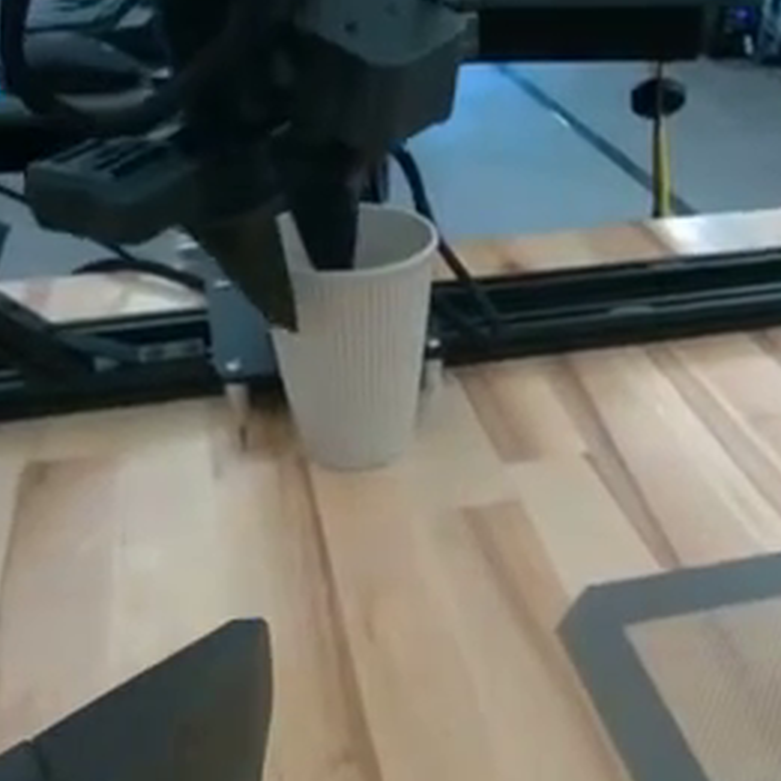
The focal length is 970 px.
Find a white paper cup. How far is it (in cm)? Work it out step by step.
Location: (357, 336)
Edges: (340, 468), (361, 212)
Size in pixels = √((361 - 340)² + (468 - 212)²) = 257 px
Physical size ≈ 12.1 cm
Distance = focal length · physical size / size in pixels = 970 · 12.1 / 257 = 45.7 cm
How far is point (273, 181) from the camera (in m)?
0.349
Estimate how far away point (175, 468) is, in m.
0.474
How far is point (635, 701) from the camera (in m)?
0.357
